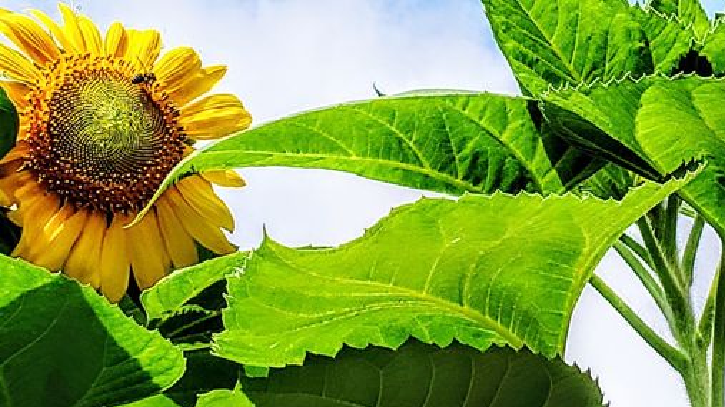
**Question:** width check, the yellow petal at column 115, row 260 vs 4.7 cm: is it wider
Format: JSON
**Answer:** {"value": false}

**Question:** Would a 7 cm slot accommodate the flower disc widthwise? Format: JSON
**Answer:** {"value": false}

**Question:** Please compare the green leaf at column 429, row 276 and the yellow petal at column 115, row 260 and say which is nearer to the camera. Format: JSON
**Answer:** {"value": "green leaf"}

